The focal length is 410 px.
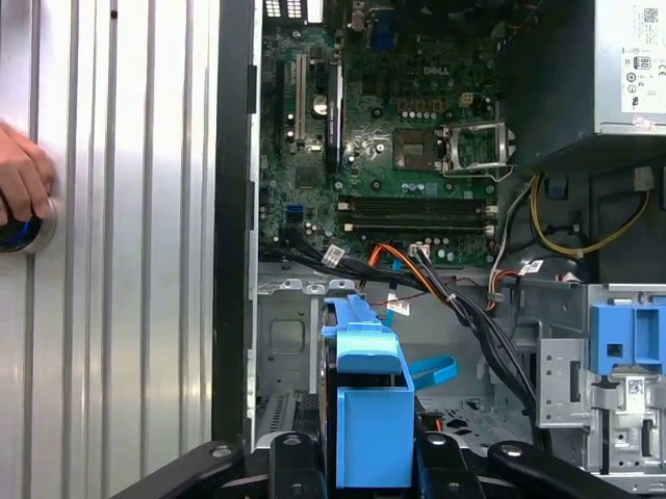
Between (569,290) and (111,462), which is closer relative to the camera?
(569,290)

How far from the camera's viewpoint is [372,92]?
423mm

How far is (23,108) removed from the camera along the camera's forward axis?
42.8 cm

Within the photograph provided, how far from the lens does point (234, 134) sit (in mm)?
260

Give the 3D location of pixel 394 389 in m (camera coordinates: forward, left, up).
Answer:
(0.108, -0.017, -0.036)

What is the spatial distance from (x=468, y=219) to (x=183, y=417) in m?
0.359

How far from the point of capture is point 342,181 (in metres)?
0.420

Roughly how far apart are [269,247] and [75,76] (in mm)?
283

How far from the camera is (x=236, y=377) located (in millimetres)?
258

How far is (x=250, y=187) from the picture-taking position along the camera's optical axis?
0.864 ft

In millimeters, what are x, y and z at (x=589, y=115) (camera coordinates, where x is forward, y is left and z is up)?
(291, -185, 99)

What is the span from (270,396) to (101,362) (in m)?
0.180

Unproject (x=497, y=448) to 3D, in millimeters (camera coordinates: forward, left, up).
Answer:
(110, -45, -52)

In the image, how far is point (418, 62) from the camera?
0.425 metres

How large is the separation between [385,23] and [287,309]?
30.0cm

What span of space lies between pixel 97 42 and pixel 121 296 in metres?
0.272

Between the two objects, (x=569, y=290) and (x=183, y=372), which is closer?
(x=569, y=290)

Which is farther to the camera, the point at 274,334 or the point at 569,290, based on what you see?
the point at 274,334

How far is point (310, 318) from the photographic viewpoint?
1.401 feet

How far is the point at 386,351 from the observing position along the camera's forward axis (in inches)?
4.30

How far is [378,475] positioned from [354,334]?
3.7cm
